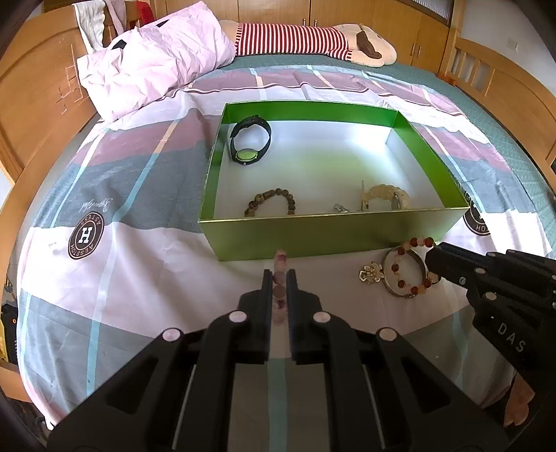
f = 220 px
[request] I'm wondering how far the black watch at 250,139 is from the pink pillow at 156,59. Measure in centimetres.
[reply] My estimate is 44.7 centimetres.
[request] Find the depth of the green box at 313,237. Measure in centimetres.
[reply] 18.2 centimetres from the camera.
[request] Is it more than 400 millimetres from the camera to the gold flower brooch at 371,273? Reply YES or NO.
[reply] NO
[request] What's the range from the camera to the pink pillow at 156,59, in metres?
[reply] About 0.386 metres.
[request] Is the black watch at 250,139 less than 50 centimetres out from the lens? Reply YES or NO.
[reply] YES
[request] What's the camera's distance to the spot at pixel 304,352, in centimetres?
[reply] 6.7 centimetres.
